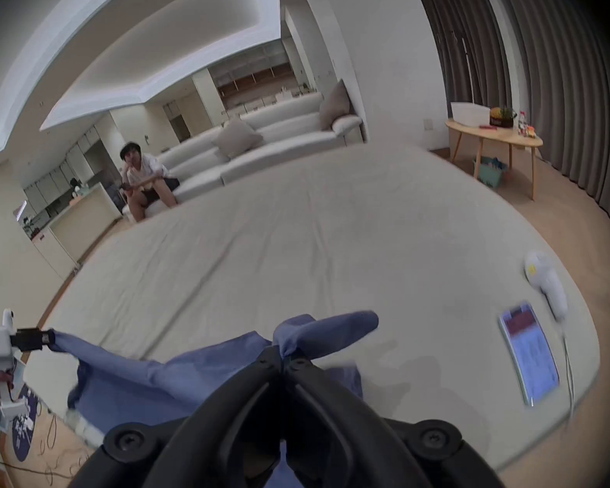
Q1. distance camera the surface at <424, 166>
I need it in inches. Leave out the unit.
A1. 25.3

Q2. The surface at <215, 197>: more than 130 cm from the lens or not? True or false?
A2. false

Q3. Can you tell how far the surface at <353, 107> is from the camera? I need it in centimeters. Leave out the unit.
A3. 170.6

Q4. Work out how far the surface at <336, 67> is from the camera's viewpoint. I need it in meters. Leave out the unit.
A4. 1.639

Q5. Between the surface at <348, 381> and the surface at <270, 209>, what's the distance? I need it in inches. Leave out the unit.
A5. 21.0

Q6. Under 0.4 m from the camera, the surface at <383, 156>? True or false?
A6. false

